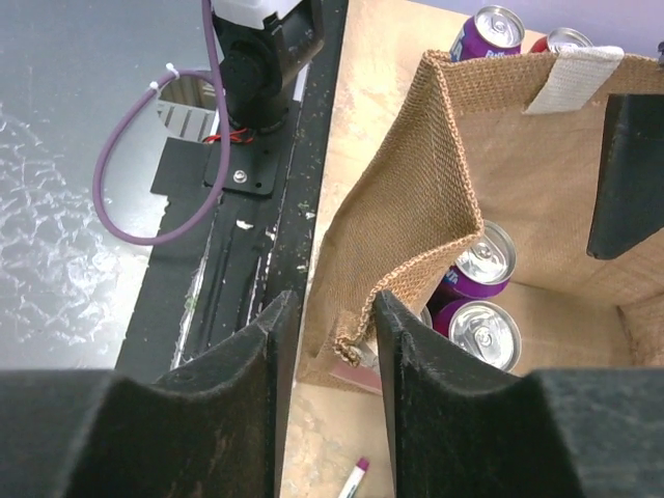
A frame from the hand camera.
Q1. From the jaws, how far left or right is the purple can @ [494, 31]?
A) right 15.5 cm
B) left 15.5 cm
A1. A)

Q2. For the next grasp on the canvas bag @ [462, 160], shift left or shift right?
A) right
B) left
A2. A)

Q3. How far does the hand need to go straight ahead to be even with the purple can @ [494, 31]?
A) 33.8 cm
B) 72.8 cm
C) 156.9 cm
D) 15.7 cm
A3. A)

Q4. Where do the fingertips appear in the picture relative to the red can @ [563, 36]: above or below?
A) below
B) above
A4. A)

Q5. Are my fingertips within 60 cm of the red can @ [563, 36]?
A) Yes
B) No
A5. A)

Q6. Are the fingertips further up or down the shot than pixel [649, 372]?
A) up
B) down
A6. A)

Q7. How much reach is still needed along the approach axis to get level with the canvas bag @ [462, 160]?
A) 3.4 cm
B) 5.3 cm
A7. B)

